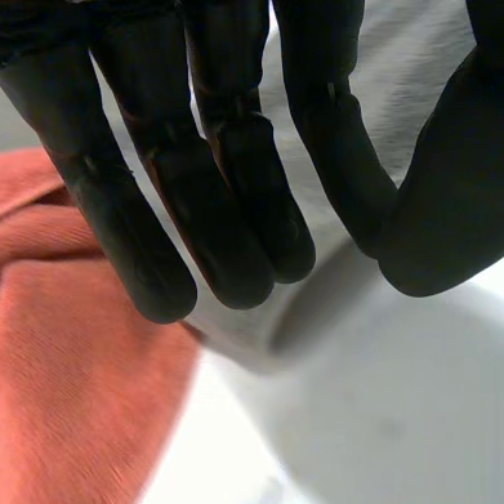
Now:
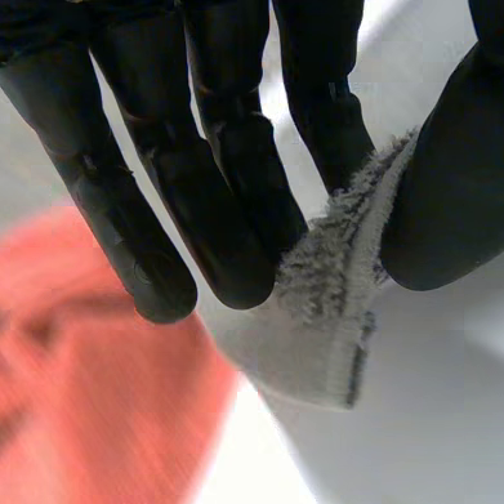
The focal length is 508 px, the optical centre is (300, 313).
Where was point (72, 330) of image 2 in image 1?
[18, 273]
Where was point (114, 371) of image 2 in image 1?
[68, 316]
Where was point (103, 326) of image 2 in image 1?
[54, 270]
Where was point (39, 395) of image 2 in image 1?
out of view
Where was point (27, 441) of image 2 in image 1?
out of view
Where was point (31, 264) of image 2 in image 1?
out of view
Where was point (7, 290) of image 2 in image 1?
out of view
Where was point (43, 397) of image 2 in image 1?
out of view
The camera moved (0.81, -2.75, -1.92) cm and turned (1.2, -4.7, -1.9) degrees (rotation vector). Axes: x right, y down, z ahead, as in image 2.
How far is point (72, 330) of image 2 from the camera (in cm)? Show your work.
Same point in image 1: (18, 273)
Lens distortion: small
Corrected for the turn = (18, 273) rotated by (-1.2, 4.7, 1.9) degrees = (72, 277)
Shift in y = 277 - 330 = -53 px
Pixels from centre = 277 - 313 = -36 px
Depth = (focal length * move down - pixels from centre * move ahead) / shift = (508 * (-2.75) - (-36) * (-1.92)) / (-53) = (-1397 - 69.12) / (-53) = -1466.12 / (-53) = 27.7 cm
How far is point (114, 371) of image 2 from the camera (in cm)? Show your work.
Same point in image 1: (68, 316)
Lens distortion: small
Corrected for the turn = (68, 316) rotated by (-1.2, 4.7, 1.9) degrees = (116, 320)
Shift in y = 320 - 371 = -51 px
Pixels from centre = 320 - 313 = 7 px
Depth = (focal length * move down - pixels from centre * move ahead) / shift = (508 * (-2.75) - 7 * (-1.92)) / (-51) = (-1397 - (-13.44)) / (-51) = -1383.56 / (-51) = 27.1 cm
